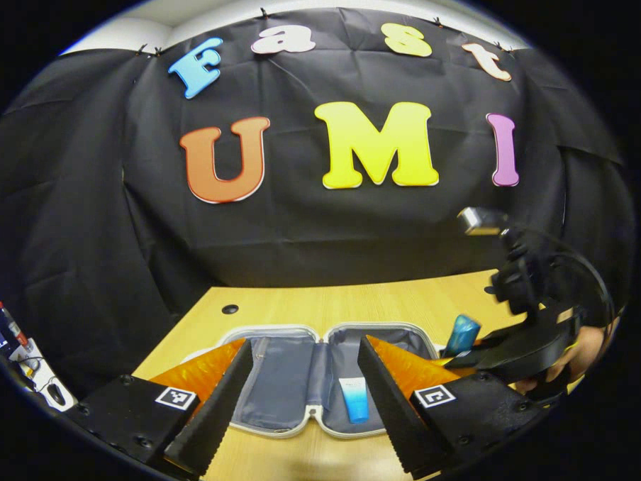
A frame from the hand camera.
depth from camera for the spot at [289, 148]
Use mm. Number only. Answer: 575
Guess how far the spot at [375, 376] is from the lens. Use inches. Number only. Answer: 4.0
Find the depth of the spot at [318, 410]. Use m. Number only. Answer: 0.220
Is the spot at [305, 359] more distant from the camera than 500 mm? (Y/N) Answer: N
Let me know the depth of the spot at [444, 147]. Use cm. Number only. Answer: 54.5
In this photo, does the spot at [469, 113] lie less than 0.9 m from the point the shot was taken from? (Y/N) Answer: Y
